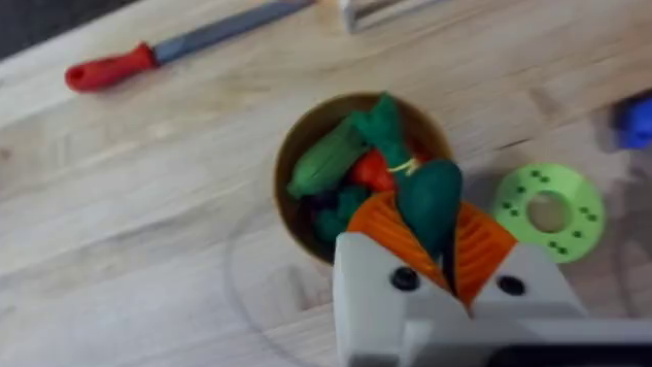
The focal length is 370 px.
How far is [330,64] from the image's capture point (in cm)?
40.4

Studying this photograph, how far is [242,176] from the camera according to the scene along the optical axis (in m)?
0.403

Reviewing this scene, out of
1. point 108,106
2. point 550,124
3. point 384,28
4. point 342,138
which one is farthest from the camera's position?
point 108,106

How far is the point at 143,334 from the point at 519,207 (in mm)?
397

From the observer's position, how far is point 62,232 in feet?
1.419

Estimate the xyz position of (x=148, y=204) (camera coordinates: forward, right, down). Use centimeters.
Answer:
(41.8, -19.8, 2.4)

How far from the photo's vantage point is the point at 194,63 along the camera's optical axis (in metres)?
0.434

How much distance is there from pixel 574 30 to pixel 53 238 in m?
0.600

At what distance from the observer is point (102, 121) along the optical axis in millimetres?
444

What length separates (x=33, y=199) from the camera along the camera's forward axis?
17.55 inches

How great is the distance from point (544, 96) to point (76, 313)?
1.774ft

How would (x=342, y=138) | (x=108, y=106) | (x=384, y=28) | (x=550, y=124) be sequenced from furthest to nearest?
(x=108, y=106) → (x=384, y=28) → (x=550, y=124) → (x=342, y=138)

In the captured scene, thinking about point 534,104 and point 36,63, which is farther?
point 36,63

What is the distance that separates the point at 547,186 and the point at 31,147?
1.871 ft

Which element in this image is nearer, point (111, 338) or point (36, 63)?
point (111, 338)

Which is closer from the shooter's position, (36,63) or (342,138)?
(342,138)

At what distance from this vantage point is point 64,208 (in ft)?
1.432

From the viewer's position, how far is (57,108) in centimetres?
45.9

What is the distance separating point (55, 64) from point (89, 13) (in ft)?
4.699

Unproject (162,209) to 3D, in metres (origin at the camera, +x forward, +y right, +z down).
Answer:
(0.414, -0.181, 0.029)

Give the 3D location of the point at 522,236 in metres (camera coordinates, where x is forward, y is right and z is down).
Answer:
(0.328, 0.172, 0.047)

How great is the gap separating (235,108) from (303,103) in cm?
7.7

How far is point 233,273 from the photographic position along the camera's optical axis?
389 millimetres
